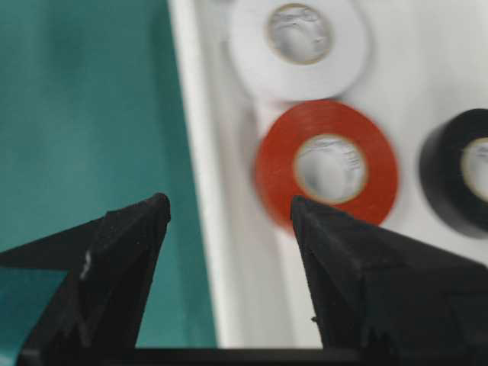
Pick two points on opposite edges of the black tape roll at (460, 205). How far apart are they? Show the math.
Actual size ~ 5.8 cm
Opposite edges: (453, 119), (453, 227)
Apparent size = 227 - 119 = 108 px
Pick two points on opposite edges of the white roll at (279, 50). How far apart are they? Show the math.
Actual size ~ 7.5 cm
Opposite edges: (230, 50), (367, 50)
Apparent size = 367 - 230 = 137 px
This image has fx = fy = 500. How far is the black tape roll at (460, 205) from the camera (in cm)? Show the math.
Depth = focal length * actual size / apparent size = 500 * 5.8 / 108 = 26.9 cm
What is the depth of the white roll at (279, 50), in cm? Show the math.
Depth = focal length * actual size / apparent size = 500 * 7.5 / 137 = 27.4 cm
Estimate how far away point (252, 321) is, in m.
0.245
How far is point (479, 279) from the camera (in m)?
0.084
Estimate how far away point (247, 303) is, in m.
0.246
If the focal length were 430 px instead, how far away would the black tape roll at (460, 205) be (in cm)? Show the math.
Depth = focal length * actual size / apparent size = 430 * 5.8 / 108 = 23.1 cm
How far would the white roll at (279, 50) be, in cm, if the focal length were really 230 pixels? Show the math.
Depth = focal length * actual size / apparent size = 230 * 7.5 / 137 = 12.6 cm
